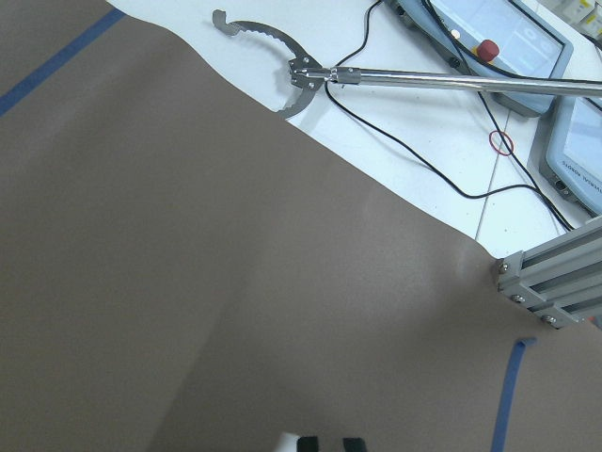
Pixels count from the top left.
When pixel (380, 205) and pixel (78, 154) are compared by camera distance, the farther is pixel (380, 205).
The range from the camera to pixel (192, 282) is 275 mm.
Pixel (7, 410) has a depth from the camera of 217 mm.
Pixel (494, 15) sits deeper in the scene than pixel (413, 165), by 149 mm.
A straight line from pixel (192, 282) to pixel (380, 205) would be 163 mm long.
The range from the camera to pixel (30, 112) is 281 mm.
